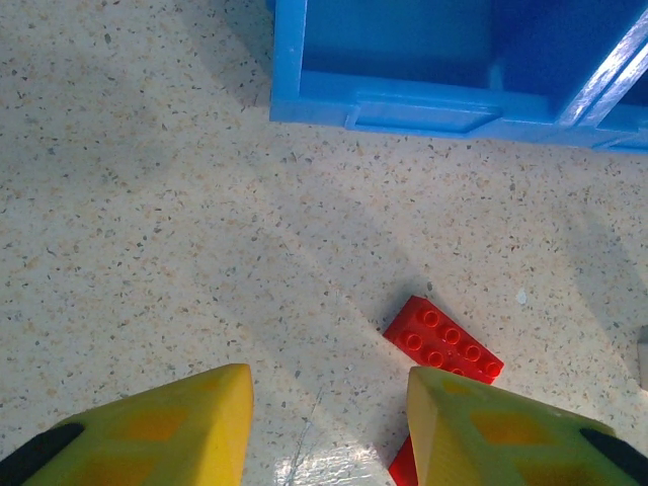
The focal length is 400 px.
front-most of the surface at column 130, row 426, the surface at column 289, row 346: The surface at column 130, row 426
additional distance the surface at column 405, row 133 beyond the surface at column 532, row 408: 14.9 cm
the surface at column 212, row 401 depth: 7.1 cm
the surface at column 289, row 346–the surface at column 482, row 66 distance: 21.2 cm
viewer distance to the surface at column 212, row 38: 22.6 cm
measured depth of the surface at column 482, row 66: 24.9 cm
